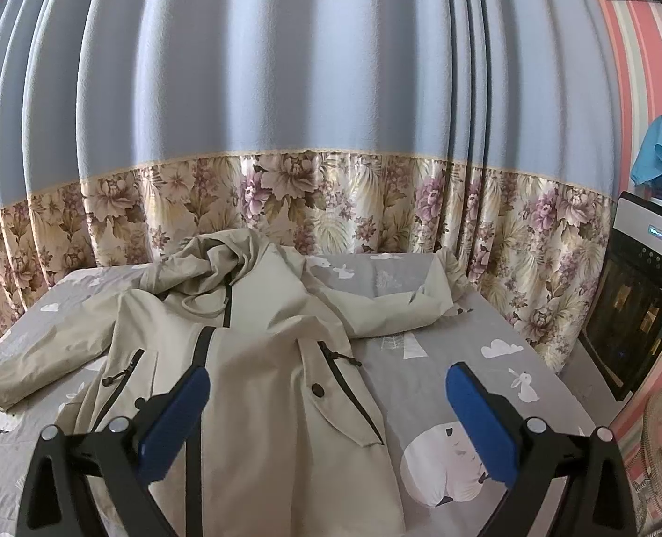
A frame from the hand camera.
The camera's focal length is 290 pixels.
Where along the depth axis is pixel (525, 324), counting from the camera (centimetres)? Depth: 75.3cm.
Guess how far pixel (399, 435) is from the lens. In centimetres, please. 25.1cm from the camera.
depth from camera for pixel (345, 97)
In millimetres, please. Roughly 580mm from the viewpoint.
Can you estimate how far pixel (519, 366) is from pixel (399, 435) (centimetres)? Around 21.9cm.
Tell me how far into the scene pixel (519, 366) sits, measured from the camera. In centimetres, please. That's 33.2cm.
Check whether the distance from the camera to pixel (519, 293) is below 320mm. no
